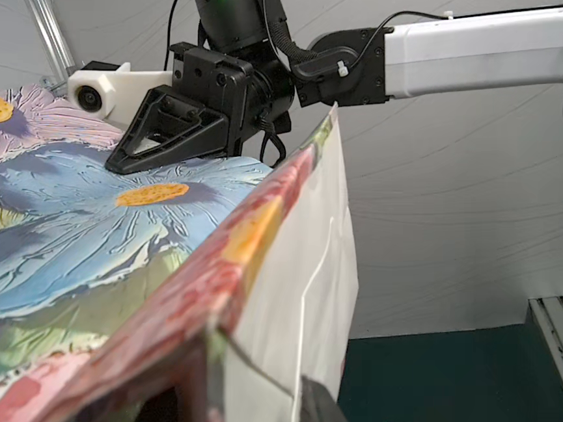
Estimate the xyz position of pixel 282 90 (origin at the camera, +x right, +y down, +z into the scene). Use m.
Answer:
(0.000, -0.086, 0.323)

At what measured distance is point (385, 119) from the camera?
2.414ft

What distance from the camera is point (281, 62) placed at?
330 mm

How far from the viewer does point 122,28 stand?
2.600ft

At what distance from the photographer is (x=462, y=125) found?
71.2 centimetres

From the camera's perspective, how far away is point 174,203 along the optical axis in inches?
8.25

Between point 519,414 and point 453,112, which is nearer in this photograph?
point 519,414

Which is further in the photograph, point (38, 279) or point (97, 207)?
point (97, 207)

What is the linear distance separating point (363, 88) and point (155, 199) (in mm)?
205

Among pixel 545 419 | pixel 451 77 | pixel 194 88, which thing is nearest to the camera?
pixel 194 88

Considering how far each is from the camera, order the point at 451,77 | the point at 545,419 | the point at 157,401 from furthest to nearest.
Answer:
the point at 545,419 > the point at 451,77 > the point at 157,401

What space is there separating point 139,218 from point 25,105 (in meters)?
0.168

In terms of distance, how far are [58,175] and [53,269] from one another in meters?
0.092

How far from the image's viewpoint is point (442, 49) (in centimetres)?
34.5

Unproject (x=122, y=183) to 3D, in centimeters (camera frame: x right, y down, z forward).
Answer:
(-8.7, -1.5, 23.2)

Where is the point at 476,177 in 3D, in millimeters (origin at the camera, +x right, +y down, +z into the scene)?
(309, -55, 740)

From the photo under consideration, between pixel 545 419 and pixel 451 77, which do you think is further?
pixel 545 419

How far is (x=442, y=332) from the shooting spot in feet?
2.638

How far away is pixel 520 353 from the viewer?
717 mm

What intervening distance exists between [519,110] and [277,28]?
0.506 meters

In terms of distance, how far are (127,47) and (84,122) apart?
59.3 centimetres

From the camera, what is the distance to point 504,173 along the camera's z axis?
0.728 meters

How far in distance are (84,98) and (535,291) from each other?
77.0 centimetres
